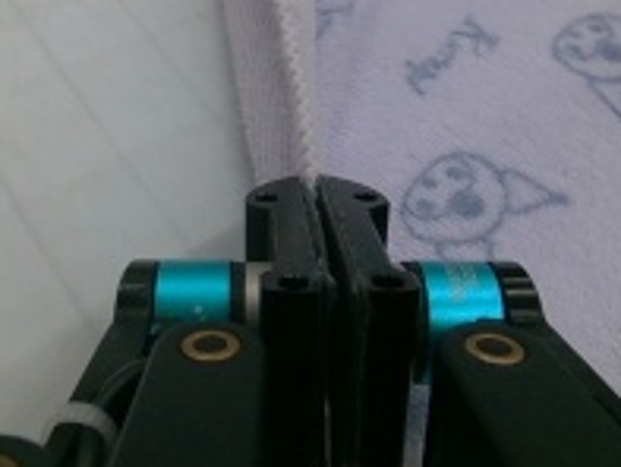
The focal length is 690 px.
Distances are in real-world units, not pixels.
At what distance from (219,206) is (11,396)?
0.153ft

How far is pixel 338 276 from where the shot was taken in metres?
0.085

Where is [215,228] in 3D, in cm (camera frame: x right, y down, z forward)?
(-1.7, -0.1, 12.0)

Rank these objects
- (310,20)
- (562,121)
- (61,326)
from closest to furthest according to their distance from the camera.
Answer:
(61,326) → (310,20) → (562,121)

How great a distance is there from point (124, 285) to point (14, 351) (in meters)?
0.032

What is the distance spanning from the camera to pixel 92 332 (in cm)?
10.5

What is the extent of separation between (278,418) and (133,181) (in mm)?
58

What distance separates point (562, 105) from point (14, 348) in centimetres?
12.0

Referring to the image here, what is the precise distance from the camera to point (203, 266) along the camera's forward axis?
8.4 centimetres

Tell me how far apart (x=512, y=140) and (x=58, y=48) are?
94mm

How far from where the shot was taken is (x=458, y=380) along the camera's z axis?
0.226 ft

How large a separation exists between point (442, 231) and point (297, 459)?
4.7cm

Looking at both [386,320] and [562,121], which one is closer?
[386,320]

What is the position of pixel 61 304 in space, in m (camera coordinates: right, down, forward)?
(-0.040, 0.011, 0.106)

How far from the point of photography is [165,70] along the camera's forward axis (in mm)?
135

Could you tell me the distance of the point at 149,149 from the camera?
124mm

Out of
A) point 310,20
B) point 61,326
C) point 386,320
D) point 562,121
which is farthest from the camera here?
point 562,121

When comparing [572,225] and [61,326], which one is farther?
[572,225]

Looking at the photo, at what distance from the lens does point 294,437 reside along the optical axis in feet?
0.261

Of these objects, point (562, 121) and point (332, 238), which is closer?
point (332, 238)

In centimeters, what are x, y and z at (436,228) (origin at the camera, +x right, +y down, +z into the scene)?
(2.0, -0.1, 11.3)

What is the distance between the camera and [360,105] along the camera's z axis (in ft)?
0.426

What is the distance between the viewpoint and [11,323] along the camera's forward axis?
103mm
